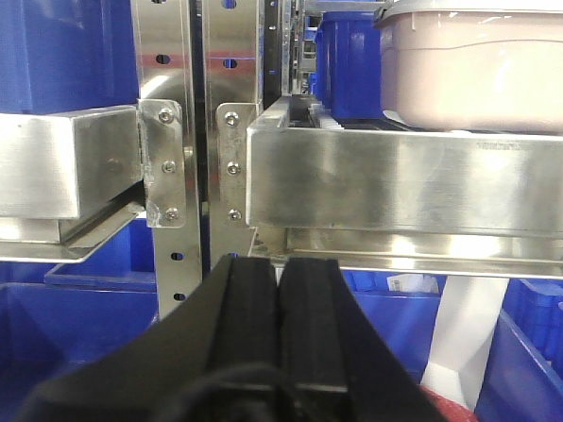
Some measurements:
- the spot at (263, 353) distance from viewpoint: 76 mm
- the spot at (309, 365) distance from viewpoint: 73 mm
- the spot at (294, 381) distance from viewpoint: 68 mm
